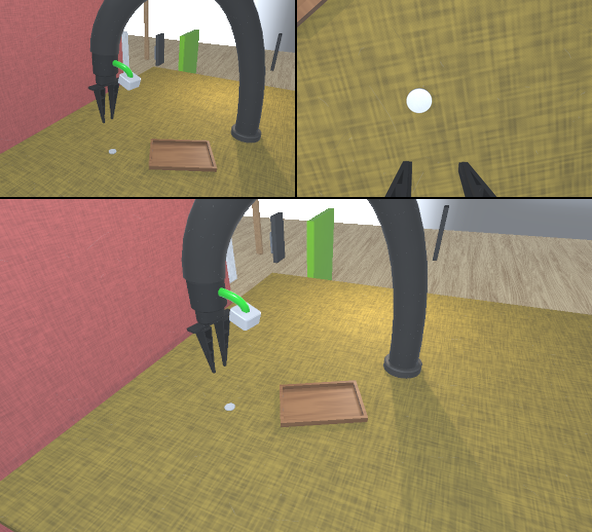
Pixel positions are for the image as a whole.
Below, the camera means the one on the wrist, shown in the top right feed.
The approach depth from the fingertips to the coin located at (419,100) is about 10 cm.
